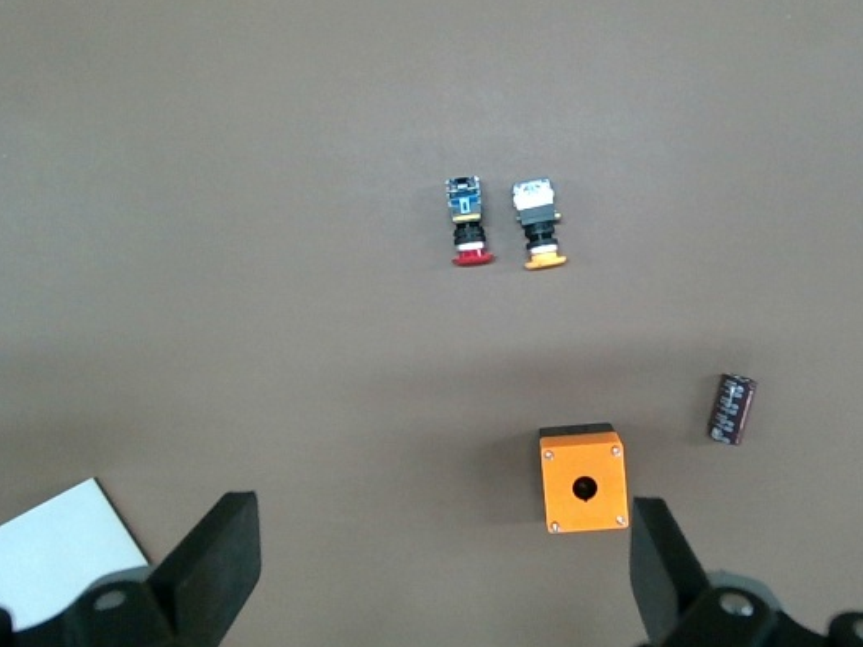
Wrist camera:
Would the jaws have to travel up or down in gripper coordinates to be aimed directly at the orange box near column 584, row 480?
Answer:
You'd move down.
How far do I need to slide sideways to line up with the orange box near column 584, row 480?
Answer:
It comes to 98 millimetres right.
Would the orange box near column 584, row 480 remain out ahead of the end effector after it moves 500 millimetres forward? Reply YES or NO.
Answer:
NO
